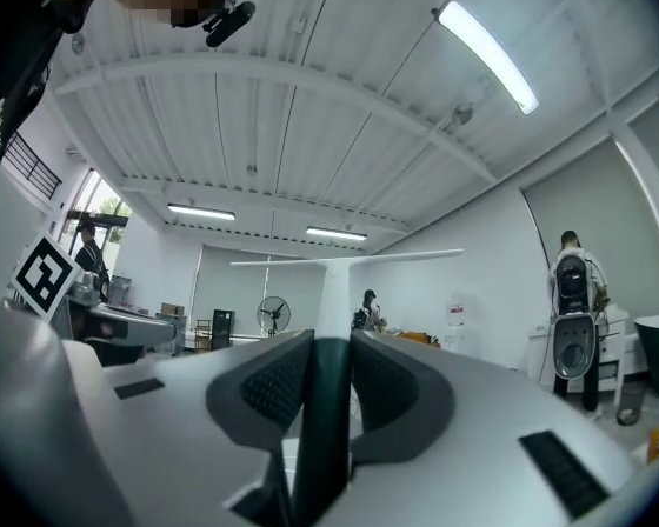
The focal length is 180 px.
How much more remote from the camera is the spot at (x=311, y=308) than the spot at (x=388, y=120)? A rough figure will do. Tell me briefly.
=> Roughly 304 cm.
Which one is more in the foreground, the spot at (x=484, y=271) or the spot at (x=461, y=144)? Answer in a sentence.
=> The spot at (x=461, y=144) is nearer.
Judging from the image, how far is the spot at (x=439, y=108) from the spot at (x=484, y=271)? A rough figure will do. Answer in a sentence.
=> My estimate is 213 cm.
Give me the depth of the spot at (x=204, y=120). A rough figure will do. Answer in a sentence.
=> The depth is 121 cm.
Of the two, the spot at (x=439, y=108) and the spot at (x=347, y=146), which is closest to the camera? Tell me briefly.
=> the spot at (x=439, y=108)
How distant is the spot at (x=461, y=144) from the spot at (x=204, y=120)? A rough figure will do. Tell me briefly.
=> Approximately 279 cm.
